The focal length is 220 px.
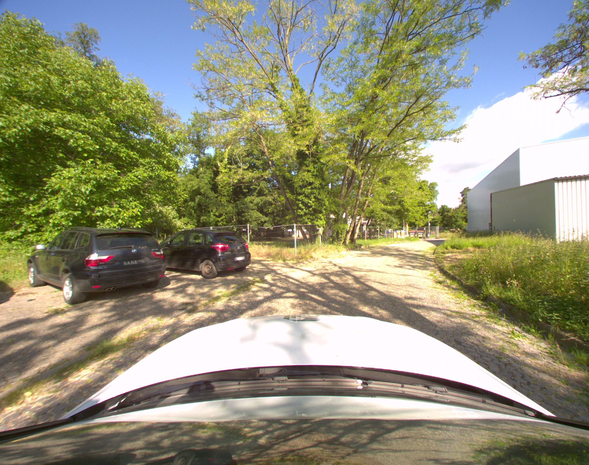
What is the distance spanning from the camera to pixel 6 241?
402 inches

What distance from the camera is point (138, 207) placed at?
1385 centimetres

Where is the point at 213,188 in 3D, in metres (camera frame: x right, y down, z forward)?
(-13.85, -6.86, 35.93)

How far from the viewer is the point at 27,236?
10320mm

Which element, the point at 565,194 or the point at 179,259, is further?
the point at 565,194

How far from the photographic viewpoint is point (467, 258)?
312 inches

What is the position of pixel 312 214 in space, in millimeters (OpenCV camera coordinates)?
(961, -1153, 15387)

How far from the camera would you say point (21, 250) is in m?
9.67

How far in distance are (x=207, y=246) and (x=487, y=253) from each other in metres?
8.70

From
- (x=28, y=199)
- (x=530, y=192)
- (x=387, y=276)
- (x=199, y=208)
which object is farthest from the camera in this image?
(x=199, y=208)

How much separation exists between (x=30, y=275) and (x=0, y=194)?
16.4 ft

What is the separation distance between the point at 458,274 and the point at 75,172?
50.6 ft

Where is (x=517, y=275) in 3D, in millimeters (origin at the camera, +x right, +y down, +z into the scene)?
(4864, 971, 4898)

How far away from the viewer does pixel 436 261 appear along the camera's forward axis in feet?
37.3

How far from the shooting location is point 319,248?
15157 mm

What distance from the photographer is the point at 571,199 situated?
13187 millimetres

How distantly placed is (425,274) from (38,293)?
1146 centimetres

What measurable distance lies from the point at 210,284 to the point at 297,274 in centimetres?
304

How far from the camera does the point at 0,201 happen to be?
866 centimetres

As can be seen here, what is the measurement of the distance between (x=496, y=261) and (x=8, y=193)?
17.5 meters

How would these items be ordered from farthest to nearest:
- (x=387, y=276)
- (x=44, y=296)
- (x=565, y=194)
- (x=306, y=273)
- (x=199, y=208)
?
(x=199, y=208) > (x=565, y=194) > (x=306, y=273) > (x=387, y=276) > (x=44, y=296)

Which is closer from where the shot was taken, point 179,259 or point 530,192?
point 179,259
